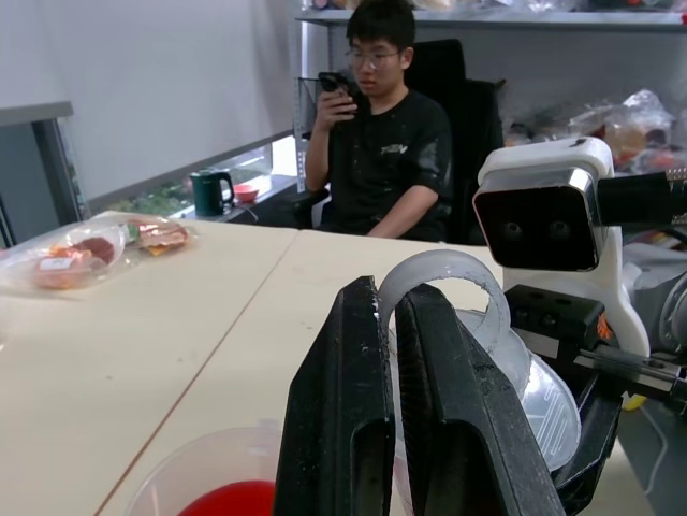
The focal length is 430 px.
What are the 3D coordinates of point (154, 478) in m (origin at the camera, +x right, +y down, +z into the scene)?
(-0.091, 0.106, 0.201)

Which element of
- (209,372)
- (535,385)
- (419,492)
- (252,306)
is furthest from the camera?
(252,306)

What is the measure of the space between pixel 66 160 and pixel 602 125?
154.5 centimetres

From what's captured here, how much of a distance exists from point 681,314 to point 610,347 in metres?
0.123

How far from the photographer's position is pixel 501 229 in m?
0.171

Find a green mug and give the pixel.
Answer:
(209, 194)

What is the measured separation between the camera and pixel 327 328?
78mm

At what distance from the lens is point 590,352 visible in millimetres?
150

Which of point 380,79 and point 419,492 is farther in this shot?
point 380,79

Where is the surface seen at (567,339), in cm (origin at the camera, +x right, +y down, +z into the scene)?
(8.1, 2.9, 15.1)

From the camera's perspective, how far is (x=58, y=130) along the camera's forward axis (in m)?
0.895

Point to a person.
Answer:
(385, 141)

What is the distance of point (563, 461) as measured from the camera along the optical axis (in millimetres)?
106

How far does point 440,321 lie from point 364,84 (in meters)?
1.102

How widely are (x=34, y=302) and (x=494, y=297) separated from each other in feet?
1.892

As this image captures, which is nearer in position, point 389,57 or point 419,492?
point 419,492

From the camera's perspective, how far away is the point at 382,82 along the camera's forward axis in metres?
1.069

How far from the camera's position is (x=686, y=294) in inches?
9.12

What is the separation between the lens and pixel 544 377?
11.4cm
